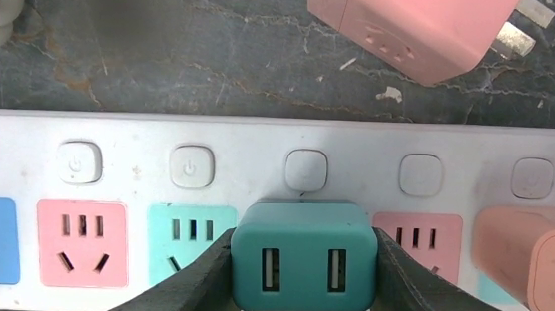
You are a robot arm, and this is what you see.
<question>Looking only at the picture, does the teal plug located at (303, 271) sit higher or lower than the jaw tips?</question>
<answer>lower</answer>
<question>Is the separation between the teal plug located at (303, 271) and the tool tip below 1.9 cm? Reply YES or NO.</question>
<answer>NO</answer>
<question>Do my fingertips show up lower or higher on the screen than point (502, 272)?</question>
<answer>higher</answer>
